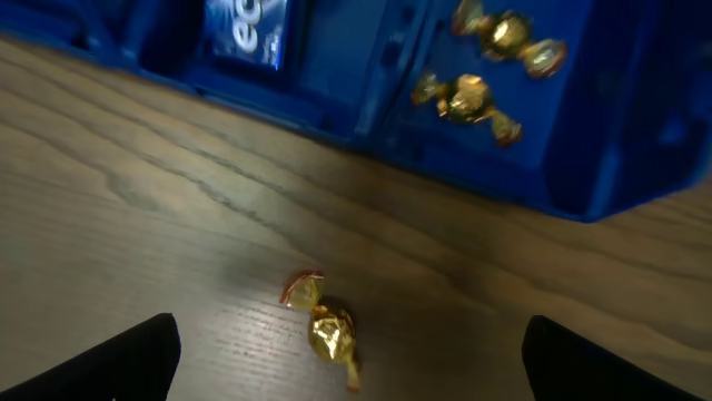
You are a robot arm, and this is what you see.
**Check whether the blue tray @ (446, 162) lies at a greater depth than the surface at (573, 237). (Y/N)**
N

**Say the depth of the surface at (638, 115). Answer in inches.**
5.4in

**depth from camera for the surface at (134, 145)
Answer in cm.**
17.2cm

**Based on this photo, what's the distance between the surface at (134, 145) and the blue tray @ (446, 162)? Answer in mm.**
147mm

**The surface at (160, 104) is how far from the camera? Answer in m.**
0.173m

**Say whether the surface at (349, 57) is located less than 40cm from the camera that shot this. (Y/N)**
Y

